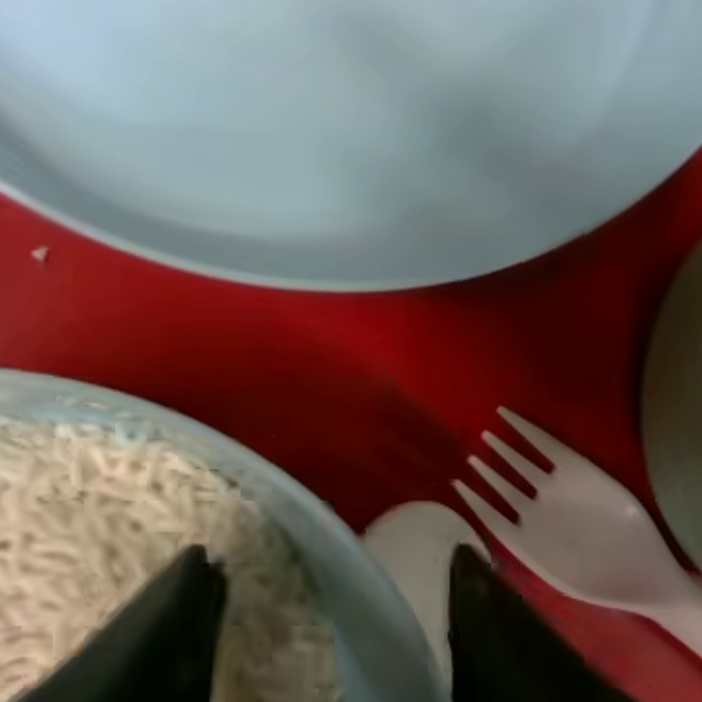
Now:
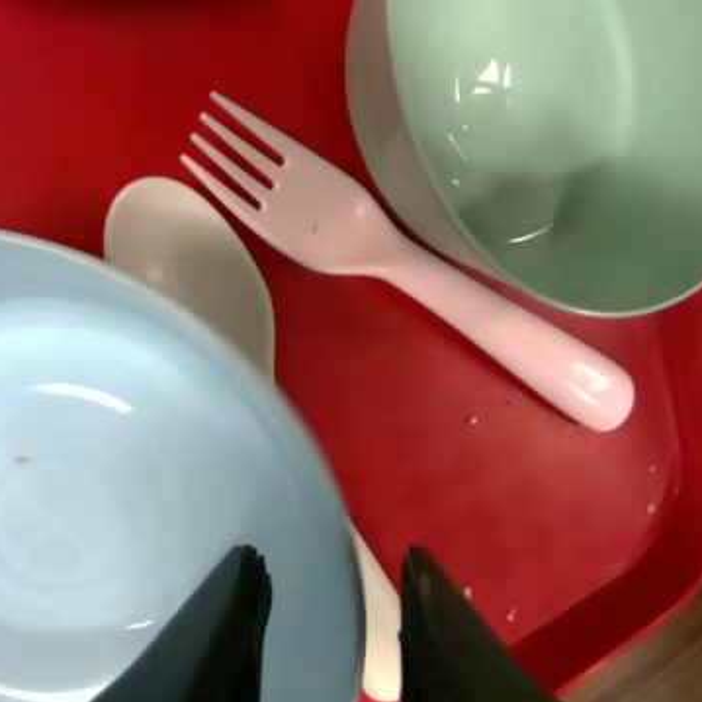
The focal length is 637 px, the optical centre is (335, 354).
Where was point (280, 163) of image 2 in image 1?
[549, 471]
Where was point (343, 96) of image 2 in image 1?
[632, 396]
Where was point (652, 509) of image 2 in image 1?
out of view
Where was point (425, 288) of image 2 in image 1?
[701, 638]
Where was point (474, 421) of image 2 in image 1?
out of view
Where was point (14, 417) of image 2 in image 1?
out of view
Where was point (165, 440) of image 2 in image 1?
out of view
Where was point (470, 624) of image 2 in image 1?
on the gripper
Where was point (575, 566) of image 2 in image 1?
out of view
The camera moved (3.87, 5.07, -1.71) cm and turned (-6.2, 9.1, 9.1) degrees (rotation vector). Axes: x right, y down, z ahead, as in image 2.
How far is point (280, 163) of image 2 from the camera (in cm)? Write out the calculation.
In image 1: (549, 471)
Lens distortion: small
Without the rotation = (549, 471) rotated by (6.2, -9.1, -9.1) degrees = (449, 372)
Parallax in y = 372 - 163 = 209 px
Pixels from centre = 372 - 354 = 18 px
Depth = (focal length * move down - pixels from centre * move ahead) / parallax = (637 * 5.07 - 18 * (-1.71)) / 209 = (3229.59 - (-30.78)) / 209 = 3260.37 / 209 = 15.6 cm
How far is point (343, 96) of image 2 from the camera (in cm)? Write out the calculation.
In image 1: (632, 396)
Lens distortion: small
Without the rotation = (632, 396) rotated by (6.2, -9.1, -9.1) degrees = (515, 290)
Parallax in y = 290 - 96 = 194 px
Pixels from centre = 290 - 354 = -64 px
Depth = (focal length * move down - pixels from centre * move ahead) / parallax = (637 * 5.07 - (-64) * (-1.71)) / 194 = (3229.59 - 109.44) / 194 = 3120.15 / 194 = 16.1 cm
